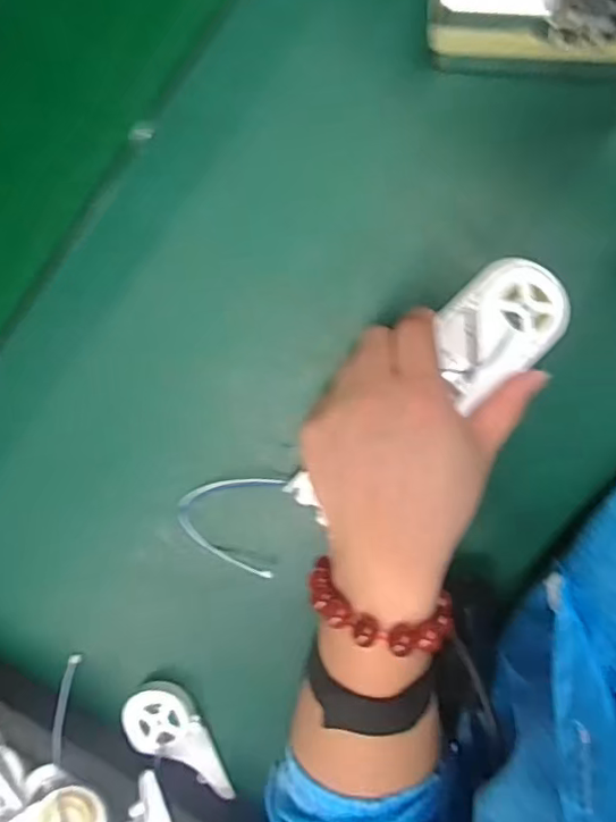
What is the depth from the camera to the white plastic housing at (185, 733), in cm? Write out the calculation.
Opposite edges: (162, 680), (226, 799)
Real size parallel to the image plane ≈ 9.0 cm
Size in the image = √((226 − 162)² + (799 − 680)²) = 135 px
Focal length ≈ 640 px
Depth = focal length × real size / size in the image = 640 × 9.0 / 135 = 42.7 cm
